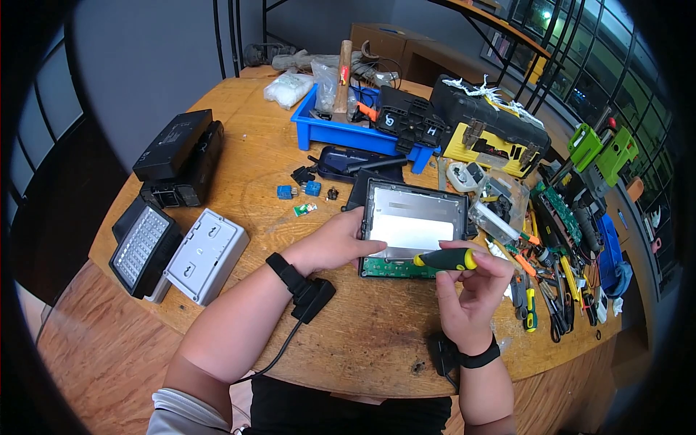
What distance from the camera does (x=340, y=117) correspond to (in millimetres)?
431

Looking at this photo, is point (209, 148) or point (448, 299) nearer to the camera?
point (448, 299)

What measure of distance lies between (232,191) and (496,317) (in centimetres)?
55.8

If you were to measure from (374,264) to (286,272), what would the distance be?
0.446 ft

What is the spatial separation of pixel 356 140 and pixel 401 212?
0.19 metres

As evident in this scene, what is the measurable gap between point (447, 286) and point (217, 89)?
855 mm

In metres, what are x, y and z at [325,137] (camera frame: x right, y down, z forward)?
(-0.046, -0.155, 0.454)

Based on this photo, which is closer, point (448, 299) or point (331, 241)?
point (448, 299)

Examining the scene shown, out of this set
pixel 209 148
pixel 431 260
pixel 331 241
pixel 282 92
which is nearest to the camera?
pixel 431 260

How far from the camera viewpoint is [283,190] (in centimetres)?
38.4

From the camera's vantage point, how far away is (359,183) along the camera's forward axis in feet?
1.32

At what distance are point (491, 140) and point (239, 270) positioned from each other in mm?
598

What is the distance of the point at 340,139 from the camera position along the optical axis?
0.45 meters

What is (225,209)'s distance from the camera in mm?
371

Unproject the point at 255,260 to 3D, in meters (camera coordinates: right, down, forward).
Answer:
(-0.147, 0.081, 0.331)

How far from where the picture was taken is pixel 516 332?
0.29m

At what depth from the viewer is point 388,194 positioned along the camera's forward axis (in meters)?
0.35

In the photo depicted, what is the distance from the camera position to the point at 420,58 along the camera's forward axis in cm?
146.8

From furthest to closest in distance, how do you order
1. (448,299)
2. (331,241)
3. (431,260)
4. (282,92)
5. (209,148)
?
(282,92), (209,148), (331,241), (431,260), (448,299)

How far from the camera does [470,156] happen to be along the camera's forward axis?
500 millimetres

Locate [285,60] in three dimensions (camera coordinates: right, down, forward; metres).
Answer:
(-0.267, -0.647, 0.783)

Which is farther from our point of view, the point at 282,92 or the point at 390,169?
the point at 282,92

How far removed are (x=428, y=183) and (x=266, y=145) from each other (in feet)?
1.22
